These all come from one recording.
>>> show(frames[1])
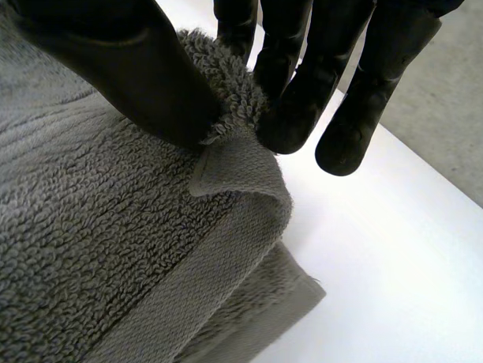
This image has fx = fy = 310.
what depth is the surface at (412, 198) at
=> Depth: 41.1 centimeters.
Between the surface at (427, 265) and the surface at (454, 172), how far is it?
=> I'd say 28.3 centimeters.
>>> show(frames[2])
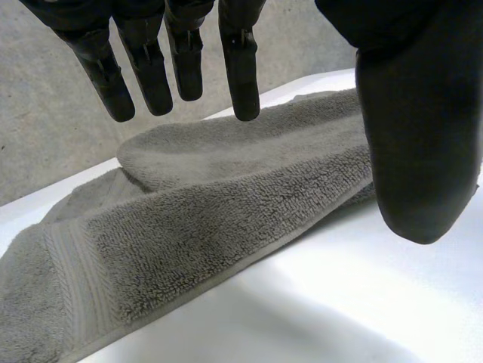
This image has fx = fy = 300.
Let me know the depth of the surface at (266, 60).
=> Looks like 91.9 centimeters.
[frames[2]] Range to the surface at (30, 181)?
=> 59.5 centimeters.
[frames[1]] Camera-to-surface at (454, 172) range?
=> Roughly 50.6 centimeters from the viewpoint.
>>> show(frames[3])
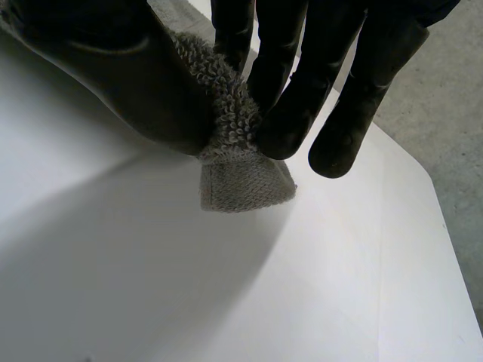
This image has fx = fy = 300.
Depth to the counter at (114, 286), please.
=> 12.1 centimeters, roughly.
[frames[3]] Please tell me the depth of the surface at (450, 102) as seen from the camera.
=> Roughly 56.9 centimeters.
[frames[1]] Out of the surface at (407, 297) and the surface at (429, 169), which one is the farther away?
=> The surface at (429, 169), I'd say.
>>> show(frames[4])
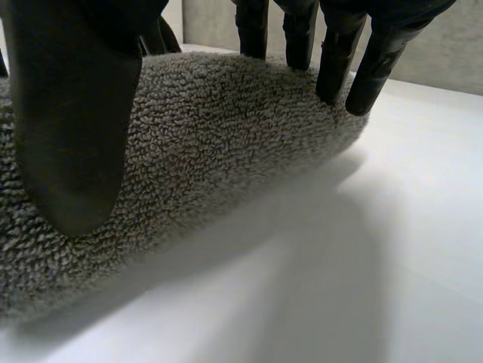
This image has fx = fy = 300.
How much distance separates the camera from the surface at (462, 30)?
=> It's 50.6 centimeters away.
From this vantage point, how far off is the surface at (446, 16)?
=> Approximately 51.2 centimeters.
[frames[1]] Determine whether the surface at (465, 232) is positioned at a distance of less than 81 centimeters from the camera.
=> yes
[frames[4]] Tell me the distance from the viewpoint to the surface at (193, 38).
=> About 88.2 centimeters.
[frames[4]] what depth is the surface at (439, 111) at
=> It's about 45.2 centimeters away.
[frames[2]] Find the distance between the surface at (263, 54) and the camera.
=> I'd estimate 90.7 centimeters.
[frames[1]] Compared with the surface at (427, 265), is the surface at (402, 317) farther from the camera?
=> no
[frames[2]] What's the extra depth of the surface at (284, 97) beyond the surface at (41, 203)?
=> Looks like 23.4 centimeters.
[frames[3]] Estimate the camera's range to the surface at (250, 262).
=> About 16.7 centimeters from the camera.
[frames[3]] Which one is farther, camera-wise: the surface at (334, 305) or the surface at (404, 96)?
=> That's the surface at (404, 96).
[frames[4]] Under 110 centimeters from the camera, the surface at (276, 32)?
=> yes
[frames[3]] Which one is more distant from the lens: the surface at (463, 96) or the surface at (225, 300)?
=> Farther: the surface at (463, 96)
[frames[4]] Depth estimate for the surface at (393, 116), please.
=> About 43.5 centimeters.
